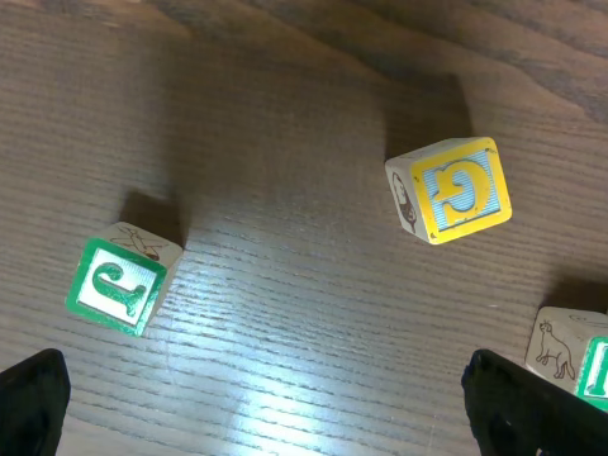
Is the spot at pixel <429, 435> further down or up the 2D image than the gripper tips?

down

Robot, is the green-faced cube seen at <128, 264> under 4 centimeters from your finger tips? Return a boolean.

false

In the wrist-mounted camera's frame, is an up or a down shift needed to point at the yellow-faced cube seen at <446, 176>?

up

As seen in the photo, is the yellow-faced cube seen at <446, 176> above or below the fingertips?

above

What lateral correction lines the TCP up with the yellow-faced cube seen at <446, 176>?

right by 6.3 centimeters

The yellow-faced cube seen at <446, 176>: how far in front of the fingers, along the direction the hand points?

6.1 centimeters

